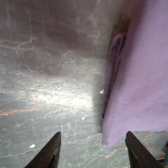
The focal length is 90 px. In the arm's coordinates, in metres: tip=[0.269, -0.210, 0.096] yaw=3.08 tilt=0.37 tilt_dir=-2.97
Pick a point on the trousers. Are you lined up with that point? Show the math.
Trousers: at (156, 79)
Where the gripper would land: (77, 96)
Gap right in the picture ≈ 0.120 m
Gap up in the picture ≈ 0.029 m
Picture right, in the arm's axes = (cos(yaw), sin(yaw)) = (cos(3.08), sin(3.08)) = (-0.998, 0.062)
Picture up, in the arm's axes = (-sin(yaw), cos(yaw)) = (-0.062, -0.998)
Move = gap right * picture right + gap up * picture up = 0.120 * (-0.998, 0.062) + 0.029 * (-0.062, -0.998) = (-0.122, -0.022) m
Target = tip + move = (0.269, -0.210) + (-0.122, -0.022) = (0.147, -0.232) m
Distance to move = sqrt((-0.122)^2 + (-0.022)^2) = 0.124 m
Lined up (within 0.02 m)? 0.124 >= 0.02, so no
